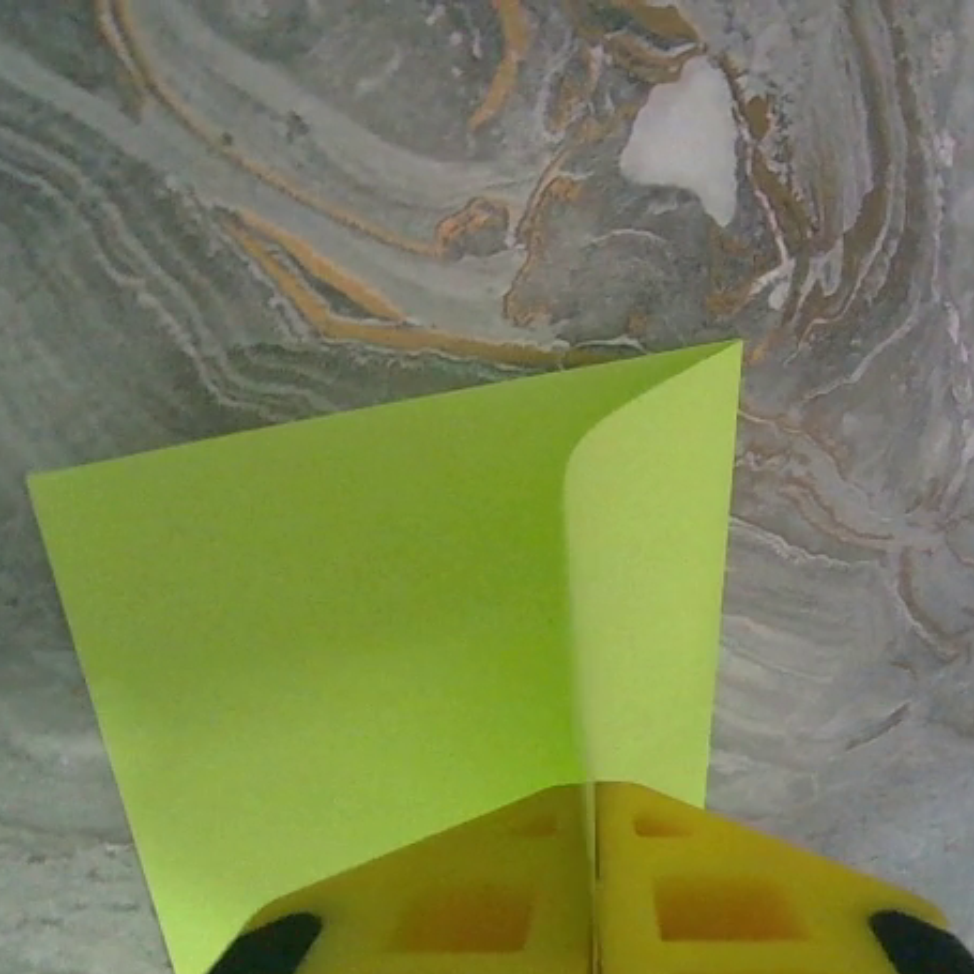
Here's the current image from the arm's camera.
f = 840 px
To get the tool pointing straight at the lime paper sheet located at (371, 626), which way do I go and by how much? (Unit: meters) Leave out the unit. Positive means right and up.
Answer: (-0.03, +0.02)
